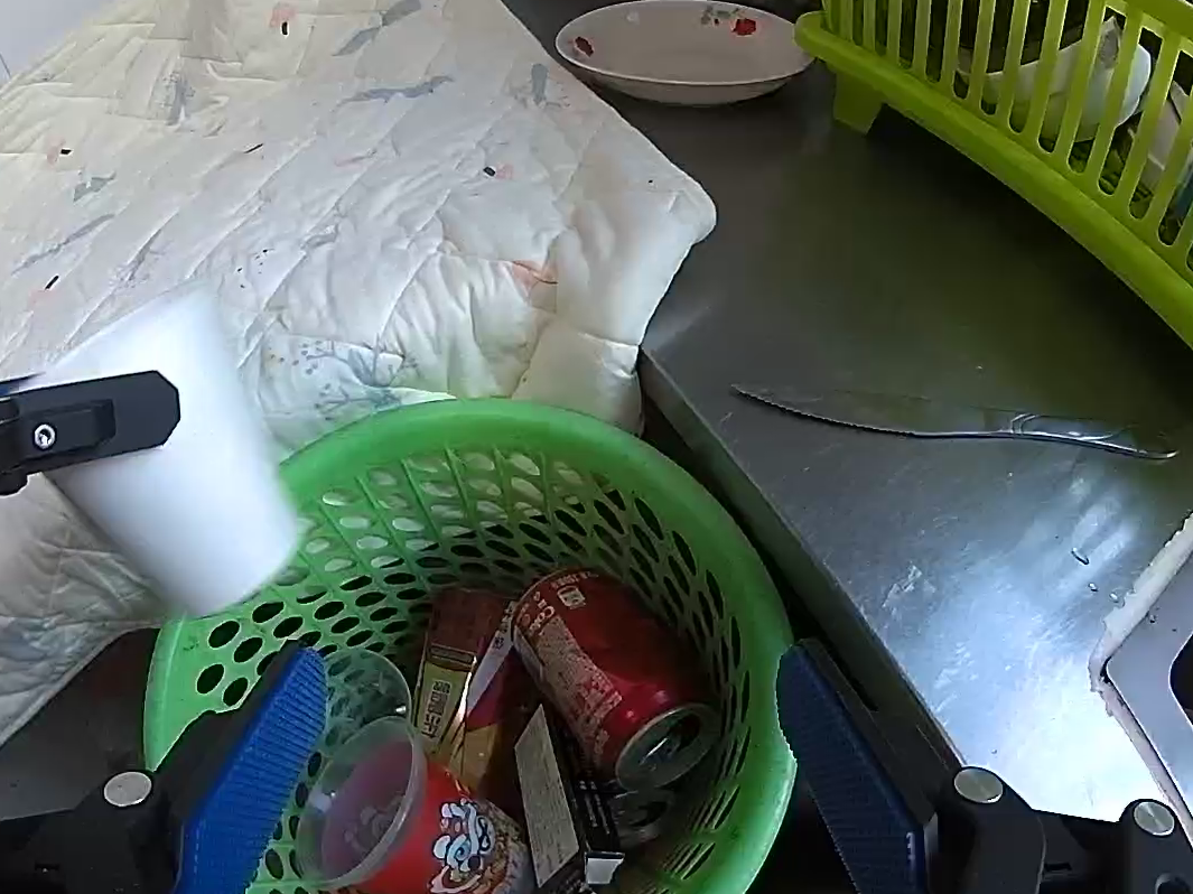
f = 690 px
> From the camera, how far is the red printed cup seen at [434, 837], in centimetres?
26.0 cm.
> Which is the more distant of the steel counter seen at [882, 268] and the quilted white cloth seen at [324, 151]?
The quilted white cloth.
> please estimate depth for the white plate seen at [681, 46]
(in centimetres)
45.3 cm.
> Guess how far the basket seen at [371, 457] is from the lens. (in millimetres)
326 mm.
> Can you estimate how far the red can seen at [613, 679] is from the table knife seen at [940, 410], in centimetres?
18.2 cm.
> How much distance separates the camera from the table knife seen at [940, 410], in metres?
0.252 m.
